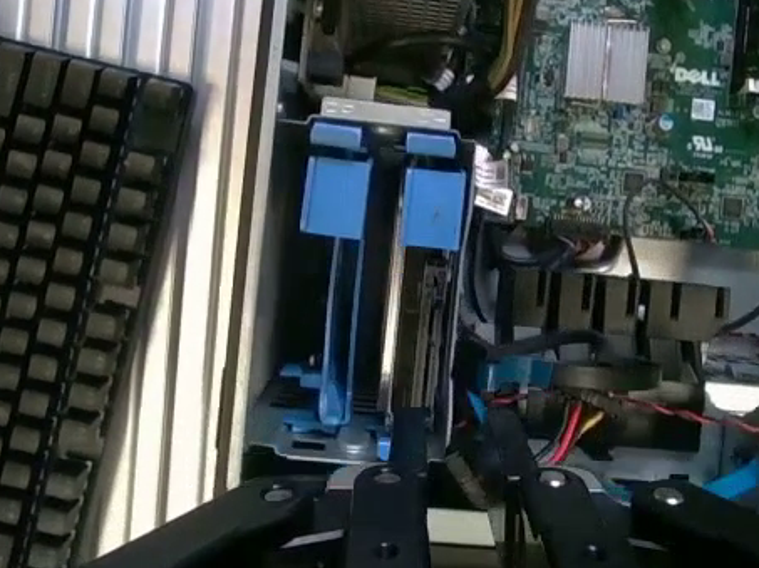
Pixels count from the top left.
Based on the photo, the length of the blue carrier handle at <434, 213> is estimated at 3.9 centimeters.
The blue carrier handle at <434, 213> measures 2.1 centimeters across.
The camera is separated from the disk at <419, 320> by 23.4 centimeters.
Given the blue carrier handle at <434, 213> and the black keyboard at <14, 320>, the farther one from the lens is the black keyboard.
